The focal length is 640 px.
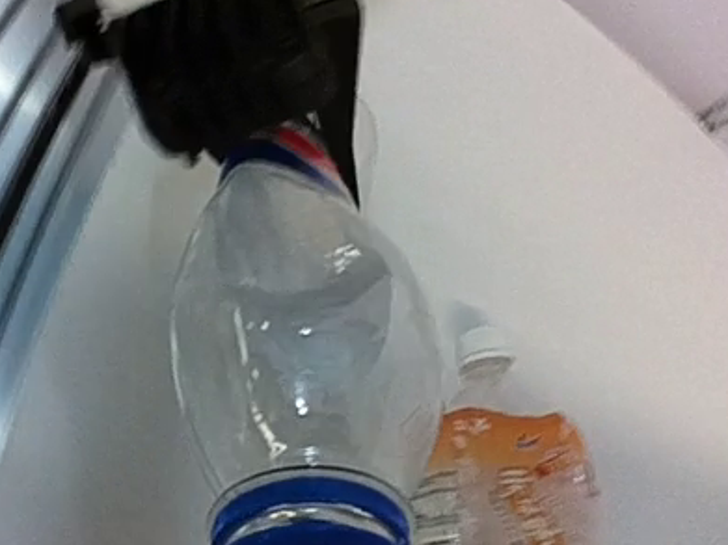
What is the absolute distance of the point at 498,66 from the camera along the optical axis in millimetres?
516

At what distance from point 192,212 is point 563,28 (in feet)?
1.559

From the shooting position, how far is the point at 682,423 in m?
0.512

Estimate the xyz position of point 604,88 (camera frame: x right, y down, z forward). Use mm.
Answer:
(254, -190, 616)

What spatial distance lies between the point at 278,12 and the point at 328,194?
4.6 cm

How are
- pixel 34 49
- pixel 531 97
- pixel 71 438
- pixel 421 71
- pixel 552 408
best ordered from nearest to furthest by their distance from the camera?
pixel 71 438
pixel 34 49
pixel 552 408
pixel 421 71
pixel 531 97

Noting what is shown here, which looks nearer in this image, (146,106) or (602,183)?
(146,106)

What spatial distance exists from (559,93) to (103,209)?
1.408ft

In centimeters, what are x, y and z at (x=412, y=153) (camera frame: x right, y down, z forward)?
(3.3, -7.9, 42.1)

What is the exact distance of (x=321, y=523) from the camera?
8.5 centimetres

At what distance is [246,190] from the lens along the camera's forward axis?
0.416ft

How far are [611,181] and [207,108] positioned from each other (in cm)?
52.6

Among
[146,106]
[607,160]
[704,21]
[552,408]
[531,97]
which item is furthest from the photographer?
[704,21]

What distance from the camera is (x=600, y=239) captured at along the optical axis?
516 mm

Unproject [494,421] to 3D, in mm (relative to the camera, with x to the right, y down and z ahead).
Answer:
(70, 78, 325)

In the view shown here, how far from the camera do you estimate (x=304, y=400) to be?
10.2 cm

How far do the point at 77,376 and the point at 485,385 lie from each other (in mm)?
239

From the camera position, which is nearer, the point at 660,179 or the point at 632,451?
the point at 632,451

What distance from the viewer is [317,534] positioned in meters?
0.083

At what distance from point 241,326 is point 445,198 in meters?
0.328

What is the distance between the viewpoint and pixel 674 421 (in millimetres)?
504

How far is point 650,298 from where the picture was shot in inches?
21.10

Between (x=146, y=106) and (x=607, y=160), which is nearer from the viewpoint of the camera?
(x=146, y=106)
